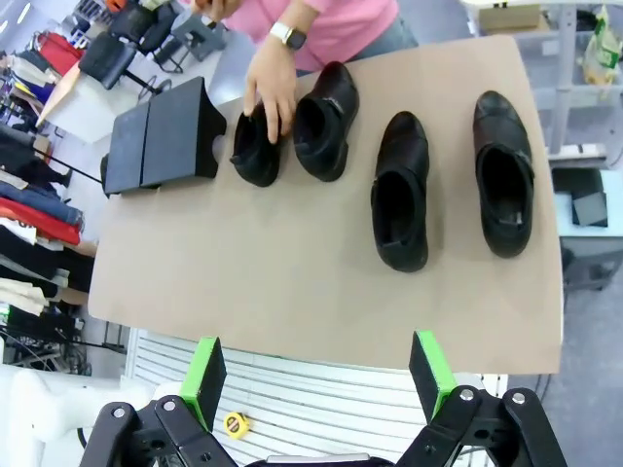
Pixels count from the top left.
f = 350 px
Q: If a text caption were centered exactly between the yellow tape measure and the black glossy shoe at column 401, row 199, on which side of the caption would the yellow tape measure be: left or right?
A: left
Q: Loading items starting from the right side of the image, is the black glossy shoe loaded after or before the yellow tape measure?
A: before
